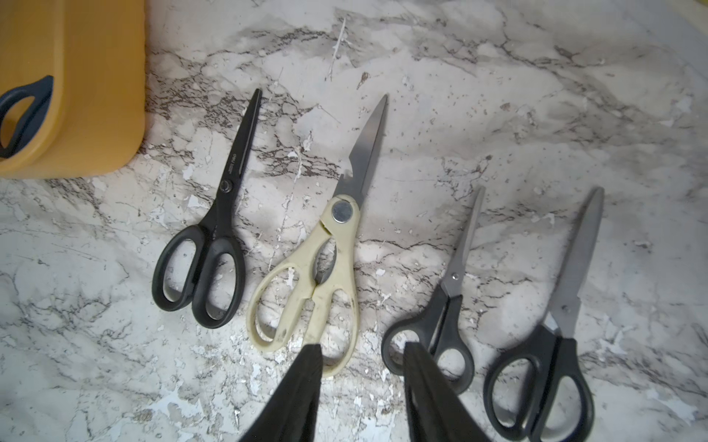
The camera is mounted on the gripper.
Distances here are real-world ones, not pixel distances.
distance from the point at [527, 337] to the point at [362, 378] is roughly 12.0 cm
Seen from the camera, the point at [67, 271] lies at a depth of 20.8 cm.
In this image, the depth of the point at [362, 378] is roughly 18.4 cm.
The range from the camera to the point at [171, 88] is 20.3 cm.
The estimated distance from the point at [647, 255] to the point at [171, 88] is 37.1 cm.
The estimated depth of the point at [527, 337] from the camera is 17.4 cm.
